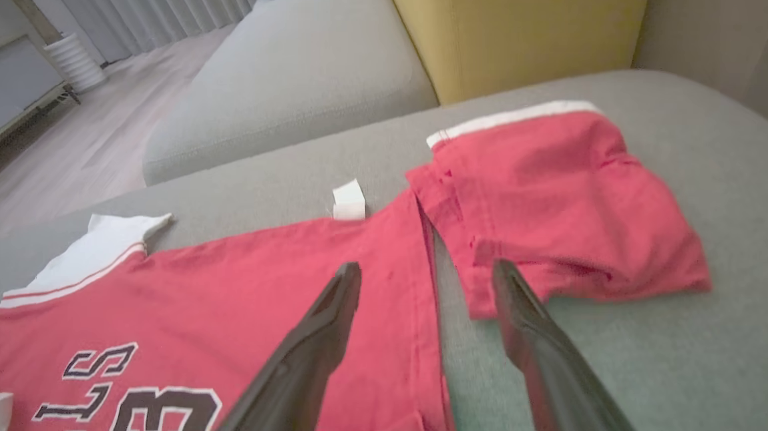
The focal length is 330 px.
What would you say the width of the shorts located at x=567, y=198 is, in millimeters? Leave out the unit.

155

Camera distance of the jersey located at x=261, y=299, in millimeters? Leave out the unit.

238

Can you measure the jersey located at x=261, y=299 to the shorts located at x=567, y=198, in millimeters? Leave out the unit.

220

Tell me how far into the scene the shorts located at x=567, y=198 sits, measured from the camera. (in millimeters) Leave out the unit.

201

